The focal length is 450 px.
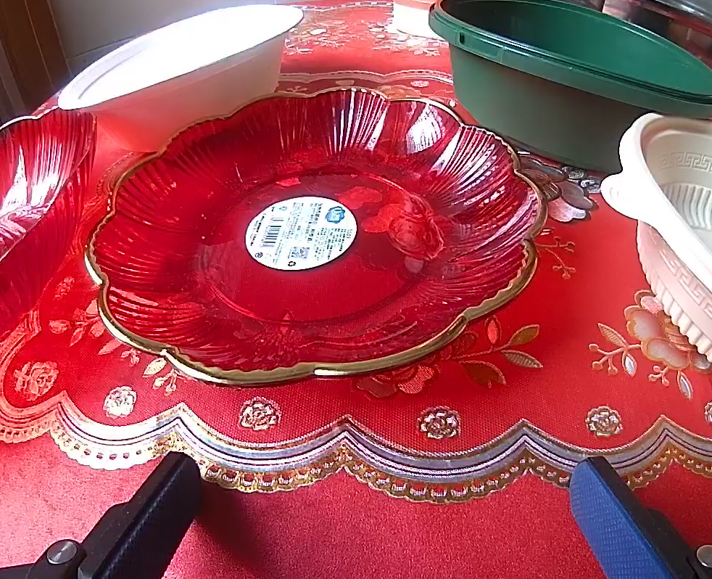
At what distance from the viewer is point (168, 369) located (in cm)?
13.7

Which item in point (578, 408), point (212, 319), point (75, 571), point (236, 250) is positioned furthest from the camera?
point (236, 250)

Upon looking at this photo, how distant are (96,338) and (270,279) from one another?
0.071 meters

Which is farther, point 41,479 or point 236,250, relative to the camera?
point 236,250

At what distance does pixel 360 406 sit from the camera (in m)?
0.125

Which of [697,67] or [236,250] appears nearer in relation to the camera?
[236,250]

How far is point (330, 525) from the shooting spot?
0.102 meters

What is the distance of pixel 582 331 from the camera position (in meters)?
0.138

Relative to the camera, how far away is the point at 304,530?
0.332 feet

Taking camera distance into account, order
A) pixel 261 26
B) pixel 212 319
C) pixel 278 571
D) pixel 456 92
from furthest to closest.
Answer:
pixel 261 26
pixel 456 92
pixel 212 319
pixel 278 571

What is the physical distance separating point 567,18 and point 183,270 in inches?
11.86

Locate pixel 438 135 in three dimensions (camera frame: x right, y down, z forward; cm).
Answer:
(3.3, -6.5, 17.8)

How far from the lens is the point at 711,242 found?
0.163 m

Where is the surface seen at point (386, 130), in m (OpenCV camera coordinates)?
(0.013, -0.071, 0.191)

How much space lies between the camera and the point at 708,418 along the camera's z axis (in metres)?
0.110

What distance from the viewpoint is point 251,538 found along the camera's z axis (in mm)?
100

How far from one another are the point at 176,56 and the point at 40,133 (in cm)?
11.8

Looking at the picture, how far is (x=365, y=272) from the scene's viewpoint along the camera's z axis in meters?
0.157

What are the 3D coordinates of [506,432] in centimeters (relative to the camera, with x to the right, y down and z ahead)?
(4.2, 4.0, 11.6)

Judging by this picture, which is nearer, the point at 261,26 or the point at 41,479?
the point at 41,479

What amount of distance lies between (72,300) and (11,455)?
0.071 m

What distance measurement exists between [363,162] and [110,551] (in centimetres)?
17.4

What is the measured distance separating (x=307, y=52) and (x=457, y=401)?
322 mm
